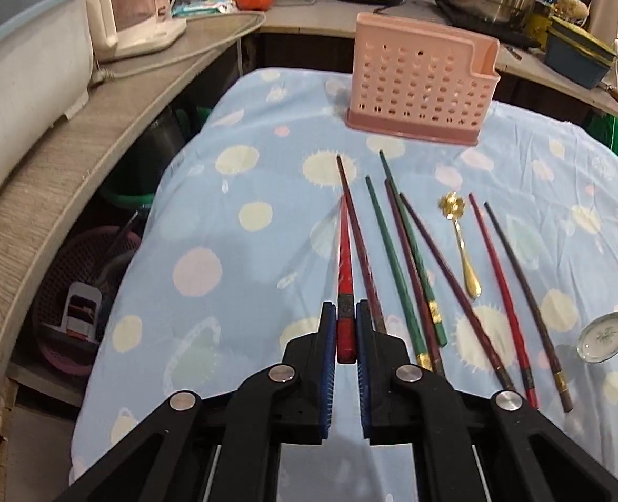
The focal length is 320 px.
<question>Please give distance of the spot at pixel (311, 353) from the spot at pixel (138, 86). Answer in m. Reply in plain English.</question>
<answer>The distance separating the spot at pixel (311, 353) and the spot at pixel (138, 86) is roughly 0.452 meters.</answer>
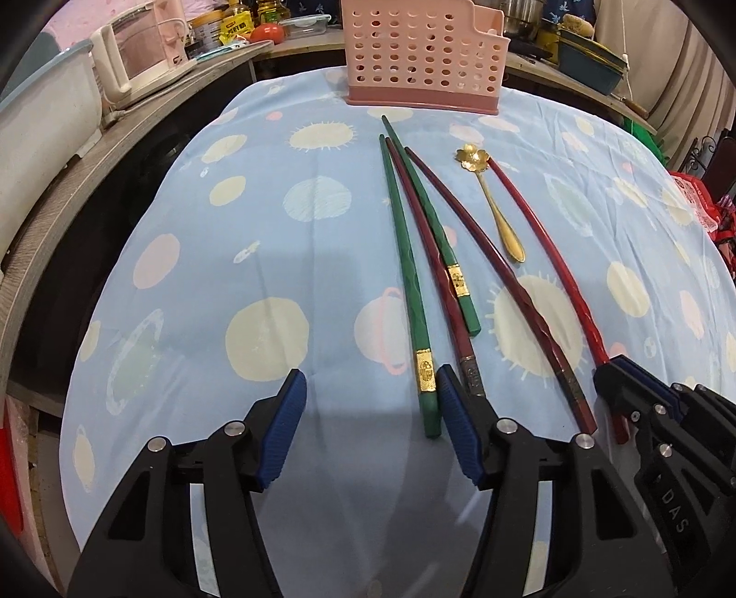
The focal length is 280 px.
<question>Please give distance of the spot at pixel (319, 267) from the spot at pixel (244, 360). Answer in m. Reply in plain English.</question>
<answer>The distance separating the spot at pixel (319, 267) and the spot at pixel (244, 360) is roughly 0.065 meters.</answer>
